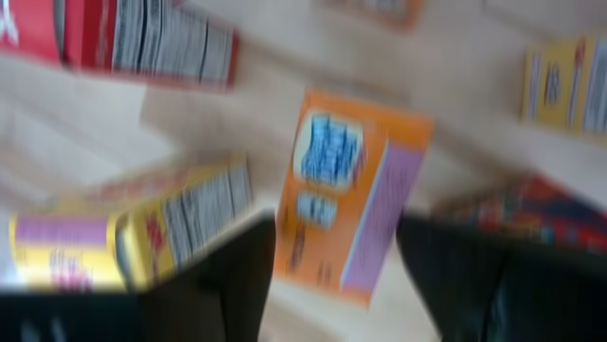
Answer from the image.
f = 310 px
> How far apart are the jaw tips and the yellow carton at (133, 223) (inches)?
3.5 inches
